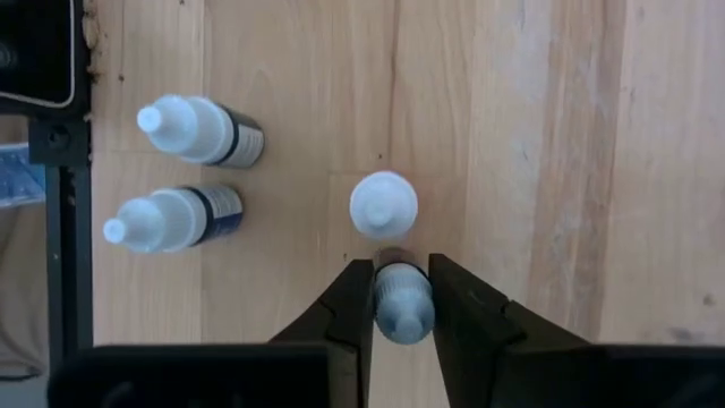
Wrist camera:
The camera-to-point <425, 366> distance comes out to 127 millimetres.
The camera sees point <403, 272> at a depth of 94 millimetres.
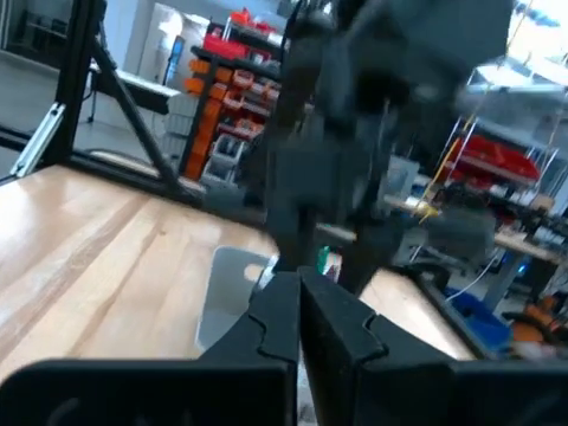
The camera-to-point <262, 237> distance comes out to 721 millimetres.
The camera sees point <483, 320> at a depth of 2698 millimetres.
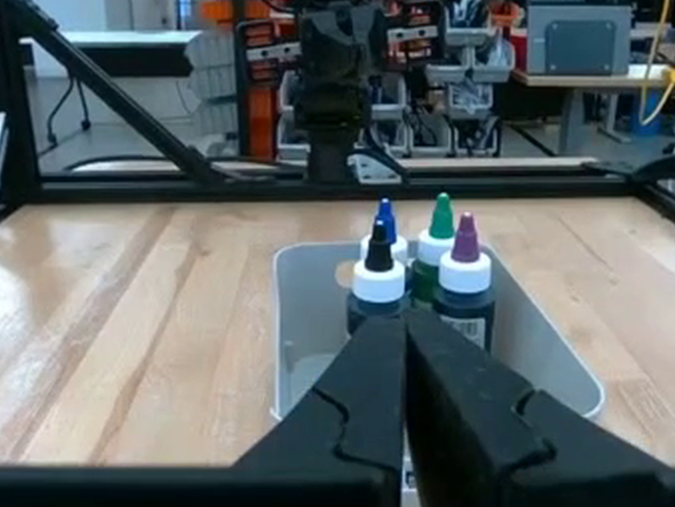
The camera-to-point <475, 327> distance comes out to 359 millimetres.
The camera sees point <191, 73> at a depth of 2786 millimetres.
